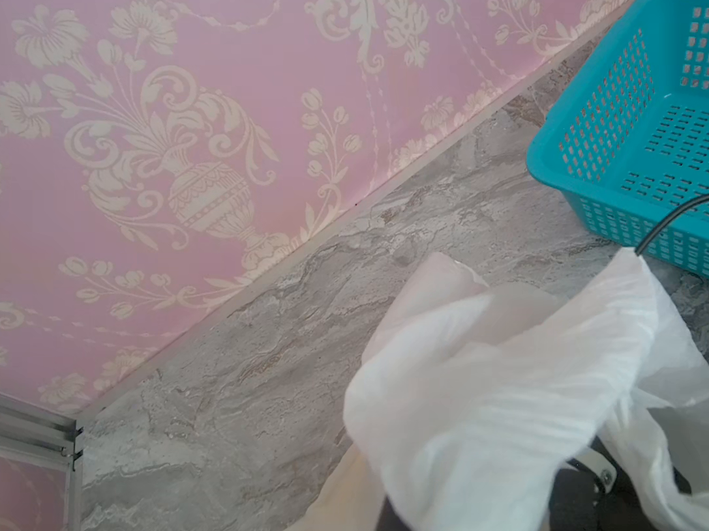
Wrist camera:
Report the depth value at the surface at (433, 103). approx. 0.555 m
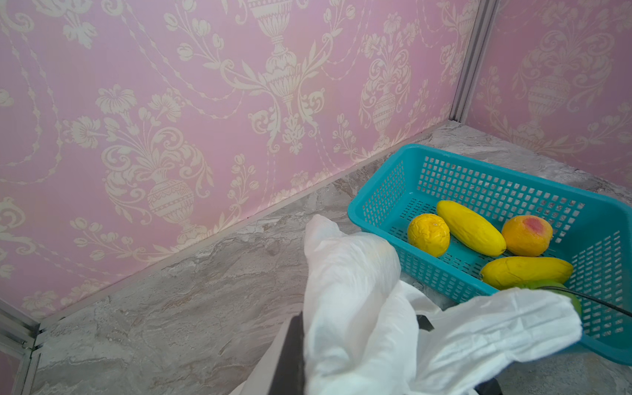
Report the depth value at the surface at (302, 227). approx. 0.574 m
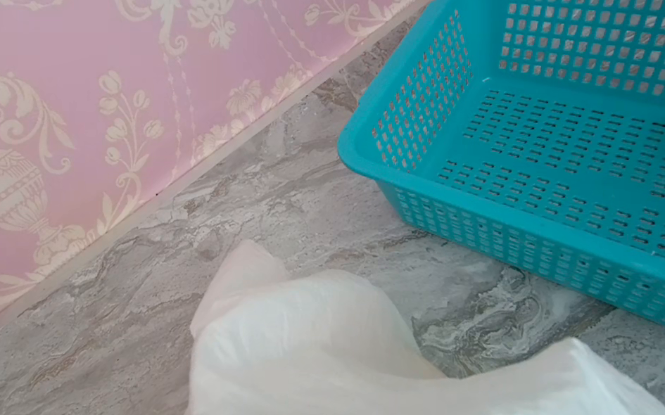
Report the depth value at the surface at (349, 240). approx. 0.467 m
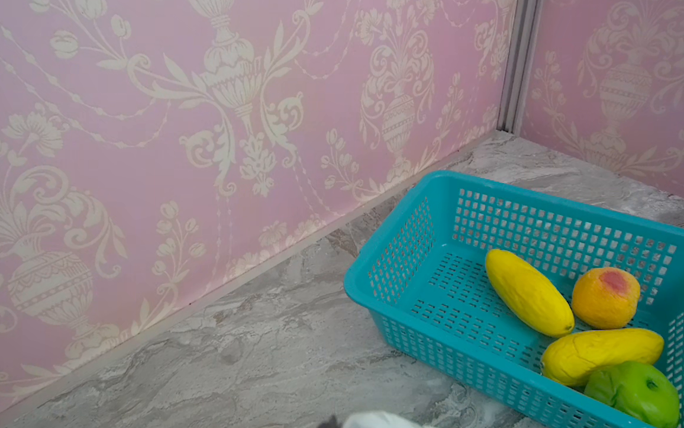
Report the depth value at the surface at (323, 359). approx. 0.502 m
